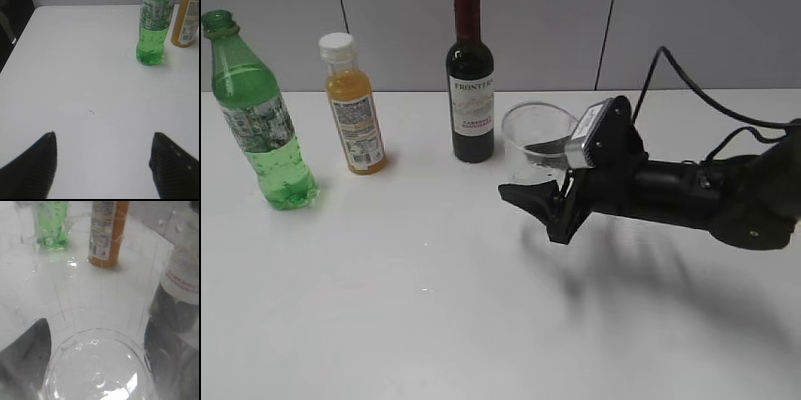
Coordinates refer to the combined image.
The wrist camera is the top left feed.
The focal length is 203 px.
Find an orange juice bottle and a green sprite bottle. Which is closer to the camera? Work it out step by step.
Orange juice bottle: at (188, 22), depth ≈ 44.6 cm
Green sprite bottle: at (152, 35), depth ≈ 40.4 cm
Compare the depths: 40.4 < 44.6
Closer to the camera: green sprite bottle
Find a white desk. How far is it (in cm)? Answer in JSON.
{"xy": [69, 74], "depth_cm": 47.1}
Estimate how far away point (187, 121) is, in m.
0.374
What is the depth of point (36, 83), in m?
0.460
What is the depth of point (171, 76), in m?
0.444
